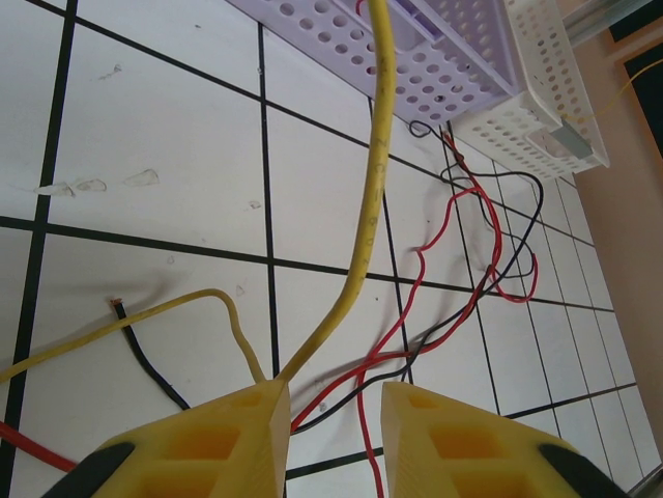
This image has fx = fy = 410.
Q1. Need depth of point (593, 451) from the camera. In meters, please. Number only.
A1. 0.40

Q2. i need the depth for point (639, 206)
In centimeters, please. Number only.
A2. 64

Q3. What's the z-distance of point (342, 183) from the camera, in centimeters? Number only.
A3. 27

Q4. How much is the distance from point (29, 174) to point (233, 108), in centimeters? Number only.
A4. 11

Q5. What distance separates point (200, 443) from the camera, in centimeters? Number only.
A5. 7

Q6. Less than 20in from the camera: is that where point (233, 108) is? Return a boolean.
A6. true

